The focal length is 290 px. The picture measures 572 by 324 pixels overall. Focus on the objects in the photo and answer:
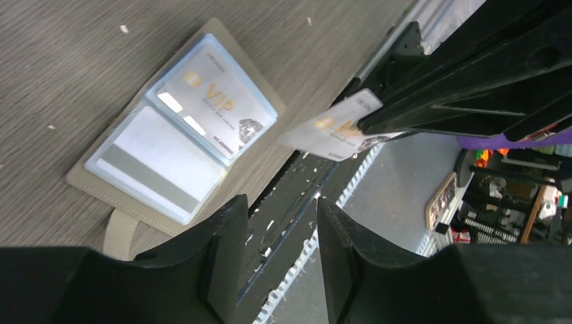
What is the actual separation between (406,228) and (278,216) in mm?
365

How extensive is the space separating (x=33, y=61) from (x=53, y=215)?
99 millimetres

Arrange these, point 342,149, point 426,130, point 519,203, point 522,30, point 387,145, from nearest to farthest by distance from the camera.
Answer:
point 522,30
point 426,130
point 342,149
point 387,145
point 519,203

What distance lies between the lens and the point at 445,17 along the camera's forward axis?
528 mm

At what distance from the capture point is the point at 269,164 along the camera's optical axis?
0.315 m

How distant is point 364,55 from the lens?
390 mm

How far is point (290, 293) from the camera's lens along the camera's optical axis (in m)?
0.382

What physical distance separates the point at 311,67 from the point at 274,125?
8.1 centimetres

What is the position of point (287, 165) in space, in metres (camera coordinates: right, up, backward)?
(0.001, -0.004, -0.336)

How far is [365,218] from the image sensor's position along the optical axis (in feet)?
1.551

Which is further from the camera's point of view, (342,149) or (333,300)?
(342,149)

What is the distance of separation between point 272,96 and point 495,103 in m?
0.176

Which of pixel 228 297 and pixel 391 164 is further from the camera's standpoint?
pixel 391 164

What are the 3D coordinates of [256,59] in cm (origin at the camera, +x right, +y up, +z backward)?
(-2.8, 9.8, -27.7)

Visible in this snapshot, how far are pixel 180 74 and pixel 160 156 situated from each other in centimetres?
6.3

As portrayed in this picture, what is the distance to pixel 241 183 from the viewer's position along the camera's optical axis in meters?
0.295

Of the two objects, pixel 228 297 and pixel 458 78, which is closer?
pixel 228 297

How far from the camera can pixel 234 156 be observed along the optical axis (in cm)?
26.8

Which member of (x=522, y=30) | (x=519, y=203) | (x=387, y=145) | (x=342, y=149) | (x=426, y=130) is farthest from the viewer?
(x=519, y=203)

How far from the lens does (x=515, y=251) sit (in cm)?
3.4

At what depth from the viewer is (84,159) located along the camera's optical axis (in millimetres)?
197

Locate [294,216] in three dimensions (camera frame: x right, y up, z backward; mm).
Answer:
(10, -67, -360)

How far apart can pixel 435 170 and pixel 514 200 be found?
10.190ft
